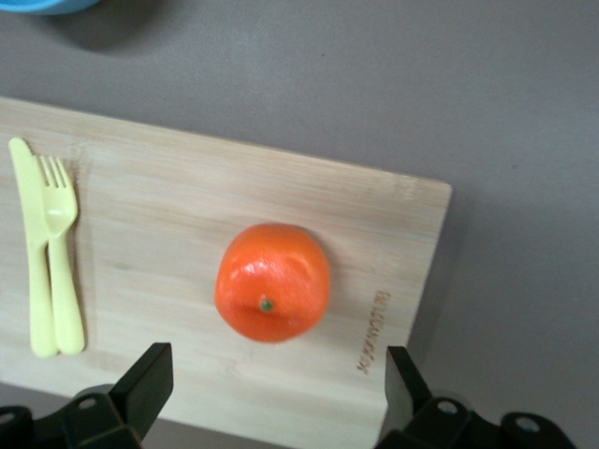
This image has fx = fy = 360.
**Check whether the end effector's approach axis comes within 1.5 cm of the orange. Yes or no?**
no

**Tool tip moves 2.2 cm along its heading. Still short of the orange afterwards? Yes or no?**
yes

